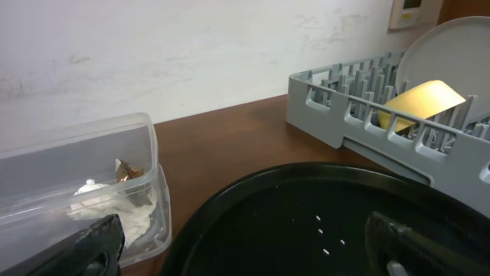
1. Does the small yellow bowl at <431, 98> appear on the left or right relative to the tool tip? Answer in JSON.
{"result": "right"}
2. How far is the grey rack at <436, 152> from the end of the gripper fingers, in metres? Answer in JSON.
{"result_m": 0.33}
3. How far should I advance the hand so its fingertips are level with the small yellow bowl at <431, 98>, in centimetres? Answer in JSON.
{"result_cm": 27}
